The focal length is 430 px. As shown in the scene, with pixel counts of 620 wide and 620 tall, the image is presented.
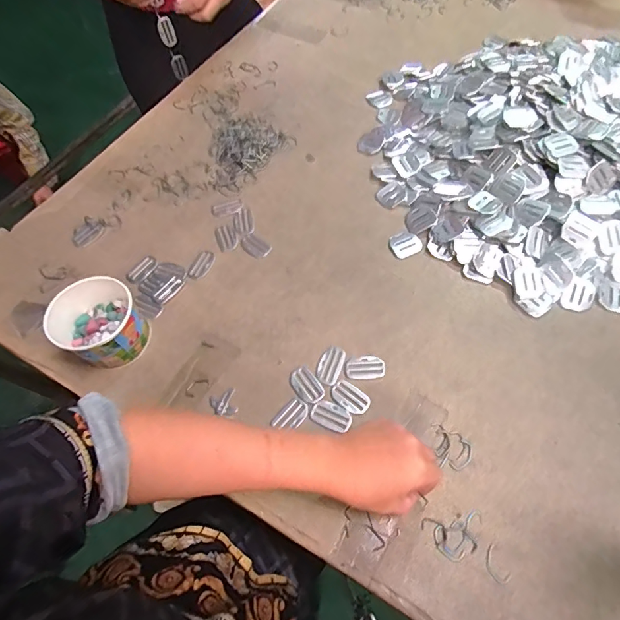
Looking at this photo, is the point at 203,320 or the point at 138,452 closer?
the point at 138,452

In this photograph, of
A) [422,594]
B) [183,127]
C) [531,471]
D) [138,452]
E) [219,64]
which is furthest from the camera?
[219,64]

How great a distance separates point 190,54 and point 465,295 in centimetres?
71.5

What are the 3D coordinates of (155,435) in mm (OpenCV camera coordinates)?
(-123, 100, 351)

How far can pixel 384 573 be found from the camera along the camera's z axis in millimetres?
401

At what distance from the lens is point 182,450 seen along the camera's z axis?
35.6 cm

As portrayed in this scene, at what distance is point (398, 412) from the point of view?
0.476m

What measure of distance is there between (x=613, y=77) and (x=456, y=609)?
2.302 ft

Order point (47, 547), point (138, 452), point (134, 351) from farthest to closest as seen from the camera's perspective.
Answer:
point (134, 351) → point (138, 452) → point (47, 547)

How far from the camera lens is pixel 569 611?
37.1cm

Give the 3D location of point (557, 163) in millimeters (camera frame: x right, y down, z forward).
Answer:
(328, -193, 562)

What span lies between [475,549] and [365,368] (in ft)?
0.687

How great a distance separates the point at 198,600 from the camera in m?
0.419

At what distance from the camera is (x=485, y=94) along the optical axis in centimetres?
67.3

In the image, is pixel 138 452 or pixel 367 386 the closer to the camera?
pixel 138 452

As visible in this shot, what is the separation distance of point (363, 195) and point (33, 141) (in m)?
1.602

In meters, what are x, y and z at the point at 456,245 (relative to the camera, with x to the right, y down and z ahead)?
(0.194, -0.085, 0.565)

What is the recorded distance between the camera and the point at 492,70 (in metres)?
0.710

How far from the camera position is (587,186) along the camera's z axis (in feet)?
1.812

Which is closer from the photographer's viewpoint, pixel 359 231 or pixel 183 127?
pixel 359 231

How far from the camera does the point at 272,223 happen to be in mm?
620

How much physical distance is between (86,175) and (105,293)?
0.289 meters

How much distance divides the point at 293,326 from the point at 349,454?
20.0 centimetres
